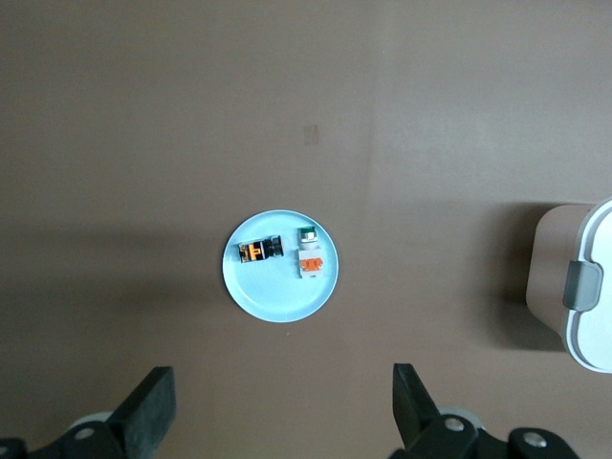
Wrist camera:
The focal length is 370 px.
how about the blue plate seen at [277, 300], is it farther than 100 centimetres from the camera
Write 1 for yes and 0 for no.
0
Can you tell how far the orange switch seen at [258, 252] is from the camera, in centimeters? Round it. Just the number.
59
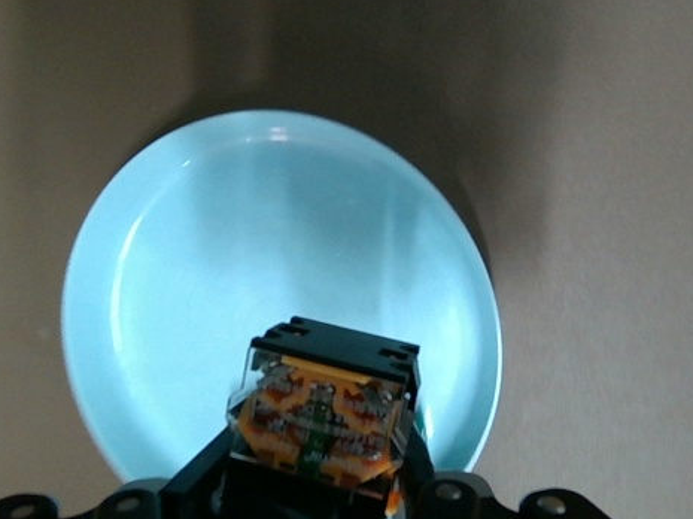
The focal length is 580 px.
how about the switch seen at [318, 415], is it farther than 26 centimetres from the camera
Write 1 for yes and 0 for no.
0
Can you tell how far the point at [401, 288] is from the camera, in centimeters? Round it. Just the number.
23
